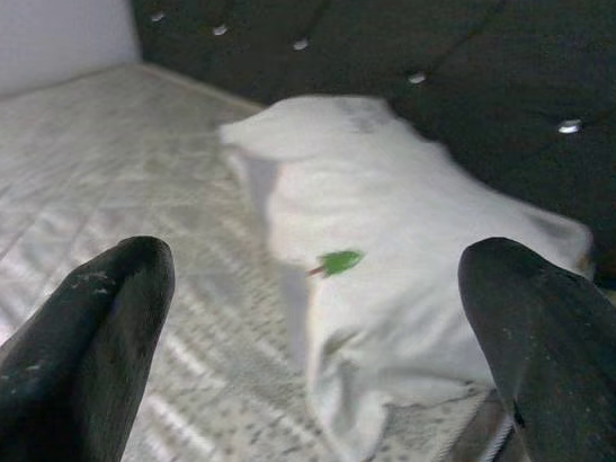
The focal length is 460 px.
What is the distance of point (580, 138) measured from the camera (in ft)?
2.401

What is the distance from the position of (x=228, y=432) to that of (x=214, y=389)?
5.5 centimetres

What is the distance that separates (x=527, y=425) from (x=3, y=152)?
1.121 metres

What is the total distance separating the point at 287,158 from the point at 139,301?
58.7cm

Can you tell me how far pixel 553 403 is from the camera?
0.070m

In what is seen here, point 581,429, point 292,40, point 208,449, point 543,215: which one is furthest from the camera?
point 292,40

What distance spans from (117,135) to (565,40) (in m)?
0.870

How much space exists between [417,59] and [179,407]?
698 millimetres

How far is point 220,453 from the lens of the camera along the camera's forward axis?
0.451m

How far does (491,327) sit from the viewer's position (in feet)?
0.292

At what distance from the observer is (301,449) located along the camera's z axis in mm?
459

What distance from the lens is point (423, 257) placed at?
1.606ft

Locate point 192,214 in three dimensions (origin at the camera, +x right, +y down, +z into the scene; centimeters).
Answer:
(-19.9, -2.7, 78.3)

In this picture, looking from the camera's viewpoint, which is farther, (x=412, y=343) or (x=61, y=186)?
(x=61, y=186)

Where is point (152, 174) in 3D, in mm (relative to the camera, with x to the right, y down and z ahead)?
(-304, -111, 888)

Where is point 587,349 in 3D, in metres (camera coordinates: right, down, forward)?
(0.038, 0.016, 0.063)

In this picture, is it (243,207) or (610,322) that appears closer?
(610,322)

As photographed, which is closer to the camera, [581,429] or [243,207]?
[581,429]

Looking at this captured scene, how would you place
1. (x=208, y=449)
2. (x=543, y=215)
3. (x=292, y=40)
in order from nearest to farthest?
(x=208, y=449) < (x=543, y=215) < (x=292, y=40)

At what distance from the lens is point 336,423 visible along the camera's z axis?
17.72 inches

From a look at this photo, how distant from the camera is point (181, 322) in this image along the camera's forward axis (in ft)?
1.925

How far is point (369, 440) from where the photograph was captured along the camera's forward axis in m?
0.459

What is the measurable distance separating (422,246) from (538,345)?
17.13 inches
